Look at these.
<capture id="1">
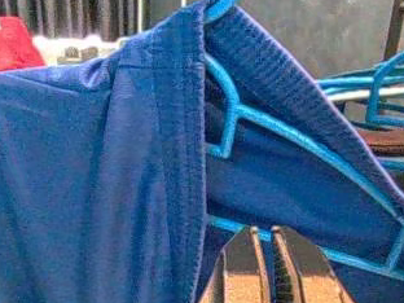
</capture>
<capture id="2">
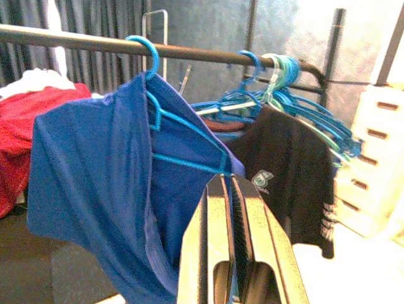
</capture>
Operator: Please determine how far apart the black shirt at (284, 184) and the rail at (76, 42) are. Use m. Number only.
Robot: 0.382
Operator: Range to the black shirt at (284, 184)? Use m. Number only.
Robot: 0.453
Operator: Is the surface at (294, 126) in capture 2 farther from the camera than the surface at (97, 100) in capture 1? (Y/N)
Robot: Y.
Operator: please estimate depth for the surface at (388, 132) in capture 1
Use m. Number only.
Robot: 0.355
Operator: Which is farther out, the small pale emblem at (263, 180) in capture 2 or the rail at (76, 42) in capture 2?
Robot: small pale emblem
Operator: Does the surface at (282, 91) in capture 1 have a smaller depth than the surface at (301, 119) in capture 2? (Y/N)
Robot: Y.
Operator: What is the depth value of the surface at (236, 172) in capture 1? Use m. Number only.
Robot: 0.269
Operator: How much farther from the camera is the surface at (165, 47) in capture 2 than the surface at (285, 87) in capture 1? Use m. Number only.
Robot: 0.098
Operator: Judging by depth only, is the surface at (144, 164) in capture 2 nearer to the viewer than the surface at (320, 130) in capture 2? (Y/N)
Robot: Y.
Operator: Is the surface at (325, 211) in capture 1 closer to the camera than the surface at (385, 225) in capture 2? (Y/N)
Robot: Y.
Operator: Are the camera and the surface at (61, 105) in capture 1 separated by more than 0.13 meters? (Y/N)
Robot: Y.
